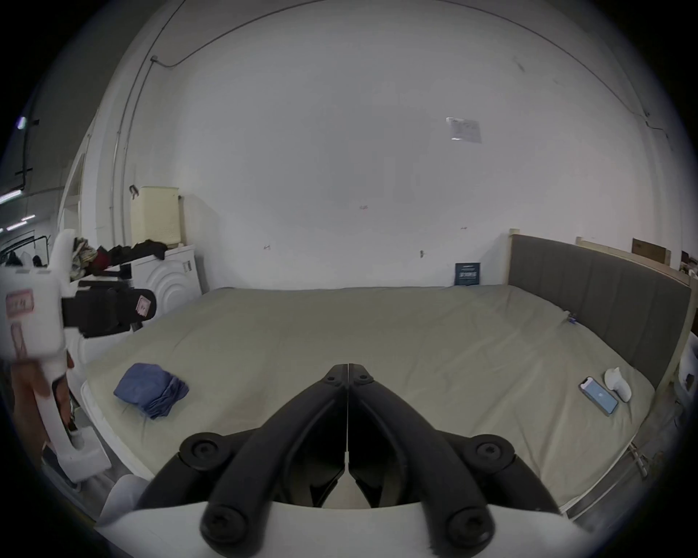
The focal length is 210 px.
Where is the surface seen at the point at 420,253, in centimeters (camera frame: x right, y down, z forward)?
(42.3, -15.6, 118.1)

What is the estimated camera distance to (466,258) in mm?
1148

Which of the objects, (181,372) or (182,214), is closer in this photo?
(181,372)

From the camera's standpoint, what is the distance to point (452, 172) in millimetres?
1026

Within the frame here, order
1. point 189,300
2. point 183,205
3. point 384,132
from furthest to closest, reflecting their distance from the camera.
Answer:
point 183,205, point 189,300, point 384,132

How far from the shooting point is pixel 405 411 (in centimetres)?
6.5

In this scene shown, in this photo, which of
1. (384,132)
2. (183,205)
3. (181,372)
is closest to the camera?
(181,372)

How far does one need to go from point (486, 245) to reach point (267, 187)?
1454 mm

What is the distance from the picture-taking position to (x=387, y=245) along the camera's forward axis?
3.920ft

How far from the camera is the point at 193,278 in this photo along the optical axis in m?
1.243

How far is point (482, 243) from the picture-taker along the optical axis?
1.107 m

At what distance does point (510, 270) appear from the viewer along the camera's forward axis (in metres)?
0.998

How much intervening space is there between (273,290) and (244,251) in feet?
1.277

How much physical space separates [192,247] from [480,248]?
197.8cm

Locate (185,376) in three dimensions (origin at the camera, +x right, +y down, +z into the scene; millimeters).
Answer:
(-485, 288, 438)

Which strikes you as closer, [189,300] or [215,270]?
[189,300]

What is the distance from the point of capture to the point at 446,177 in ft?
3.413

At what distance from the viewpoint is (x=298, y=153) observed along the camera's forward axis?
43.70 inches

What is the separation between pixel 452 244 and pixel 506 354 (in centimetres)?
82.3

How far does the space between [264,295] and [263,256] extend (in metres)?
0.325

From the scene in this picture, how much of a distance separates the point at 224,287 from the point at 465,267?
1643mm

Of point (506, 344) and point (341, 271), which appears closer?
point (506, 344)

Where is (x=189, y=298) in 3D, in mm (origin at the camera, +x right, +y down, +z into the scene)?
(-1146, 133, 1193)
